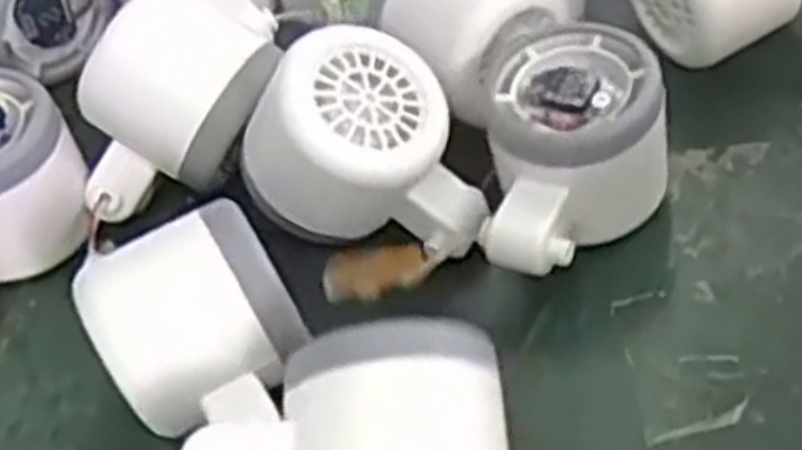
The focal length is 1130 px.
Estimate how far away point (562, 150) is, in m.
0.35
